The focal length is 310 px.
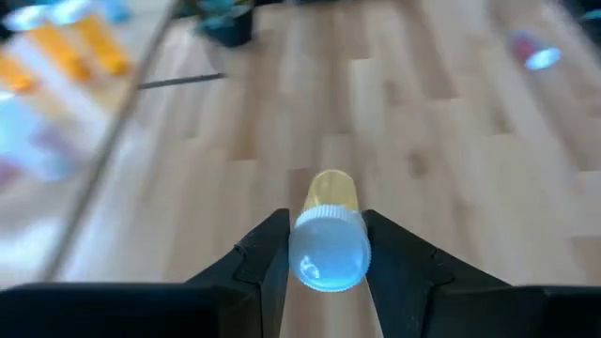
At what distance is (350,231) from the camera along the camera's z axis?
0.088m

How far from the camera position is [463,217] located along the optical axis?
0.309m

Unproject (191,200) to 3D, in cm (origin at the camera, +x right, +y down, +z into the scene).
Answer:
(-13.6, 3.5, 37.1)

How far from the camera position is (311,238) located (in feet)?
0.291

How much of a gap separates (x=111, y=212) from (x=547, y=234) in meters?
0.483

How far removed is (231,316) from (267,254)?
32 millimetres

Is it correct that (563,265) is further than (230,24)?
No

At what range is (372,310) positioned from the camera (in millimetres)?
275

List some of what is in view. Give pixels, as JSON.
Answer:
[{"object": "yellow medicine bottle", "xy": [328, 192]}]

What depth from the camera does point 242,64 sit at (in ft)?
1.663

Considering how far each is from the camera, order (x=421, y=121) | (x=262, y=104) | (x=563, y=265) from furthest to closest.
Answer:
(x=262, y=104)
(x=421, y=121)
(x=563, y=265)

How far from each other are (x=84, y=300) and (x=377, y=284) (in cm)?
7.3

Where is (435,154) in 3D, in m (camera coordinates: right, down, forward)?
(0.155, -0.020, 0.354)

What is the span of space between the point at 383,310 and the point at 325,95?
0.383 meters

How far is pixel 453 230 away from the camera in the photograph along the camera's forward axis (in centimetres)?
30.3

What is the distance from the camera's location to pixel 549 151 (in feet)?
1.093

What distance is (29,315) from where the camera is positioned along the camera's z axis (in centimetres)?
3.4

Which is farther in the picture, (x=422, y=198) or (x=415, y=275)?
(x=422, y=198)
